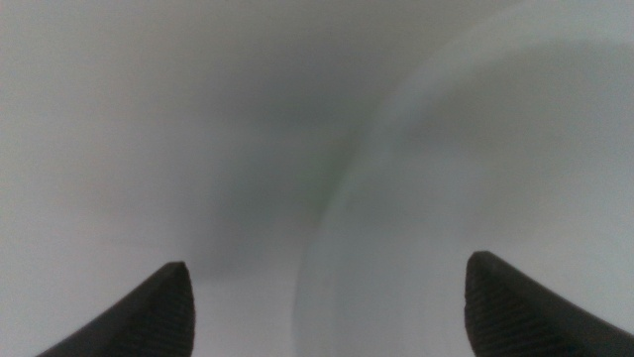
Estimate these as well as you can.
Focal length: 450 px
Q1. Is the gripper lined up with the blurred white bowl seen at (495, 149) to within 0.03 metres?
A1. Nope.

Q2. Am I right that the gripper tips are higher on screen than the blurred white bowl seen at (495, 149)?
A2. Nope.

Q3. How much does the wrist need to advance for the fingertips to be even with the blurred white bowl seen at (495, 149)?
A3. 3.4 centimetres.

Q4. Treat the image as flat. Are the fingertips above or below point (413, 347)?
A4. Above.

